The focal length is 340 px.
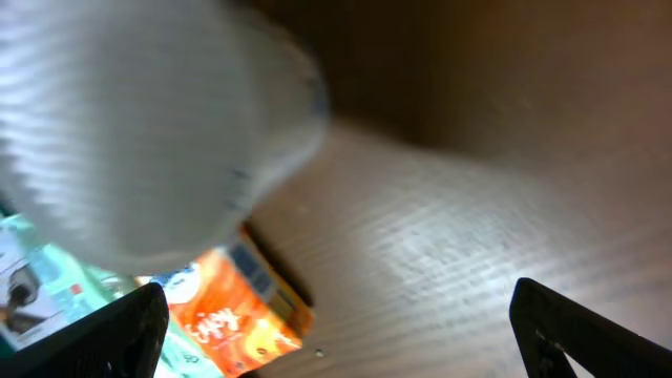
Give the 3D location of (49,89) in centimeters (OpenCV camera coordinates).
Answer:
(-6.7, -2.3, 8.0)

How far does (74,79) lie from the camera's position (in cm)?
7.9

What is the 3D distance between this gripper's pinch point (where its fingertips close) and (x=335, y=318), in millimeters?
90

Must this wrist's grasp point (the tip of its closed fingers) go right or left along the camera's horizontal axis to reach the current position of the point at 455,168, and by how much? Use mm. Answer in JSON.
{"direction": "right", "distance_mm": 52}

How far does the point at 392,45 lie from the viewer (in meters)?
0.136

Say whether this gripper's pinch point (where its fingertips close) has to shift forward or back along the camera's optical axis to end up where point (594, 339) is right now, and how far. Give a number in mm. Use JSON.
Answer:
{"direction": "back", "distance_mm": 33}

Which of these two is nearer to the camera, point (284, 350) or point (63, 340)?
point (63, 340)

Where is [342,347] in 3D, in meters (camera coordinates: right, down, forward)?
(0.005, 0.086, 0.183)

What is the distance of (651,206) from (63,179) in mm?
200

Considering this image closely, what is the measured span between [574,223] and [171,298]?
0.183 metres

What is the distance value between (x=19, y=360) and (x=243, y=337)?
0.104m

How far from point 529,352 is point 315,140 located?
0.109m

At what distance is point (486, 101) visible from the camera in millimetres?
134

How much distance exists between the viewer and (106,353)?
0.076m

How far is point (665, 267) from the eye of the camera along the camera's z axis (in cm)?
13.8

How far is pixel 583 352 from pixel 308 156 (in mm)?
118

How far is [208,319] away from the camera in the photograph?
0.518ft

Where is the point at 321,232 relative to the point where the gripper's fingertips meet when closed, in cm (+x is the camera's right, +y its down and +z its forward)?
(-0.5, -1.3, 7.1)

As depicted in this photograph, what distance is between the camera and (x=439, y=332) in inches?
6.62

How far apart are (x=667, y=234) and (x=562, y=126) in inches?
2.41

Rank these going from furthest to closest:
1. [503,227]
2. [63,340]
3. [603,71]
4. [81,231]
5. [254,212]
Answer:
[254,212] → [503,227] → [603,71] → [81,231] → [63,340]

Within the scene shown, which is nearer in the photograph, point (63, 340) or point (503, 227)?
point (63, 340)

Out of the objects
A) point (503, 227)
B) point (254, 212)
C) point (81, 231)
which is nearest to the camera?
point (81, 231)

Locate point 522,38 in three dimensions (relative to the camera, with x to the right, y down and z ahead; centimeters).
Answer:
(7.1, -5.6, 12.6)

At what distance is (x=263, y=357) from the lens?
0.160 metres

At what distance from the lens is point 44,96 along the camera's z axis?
0.080 metres

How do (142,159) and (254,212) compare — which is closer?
(142,159)
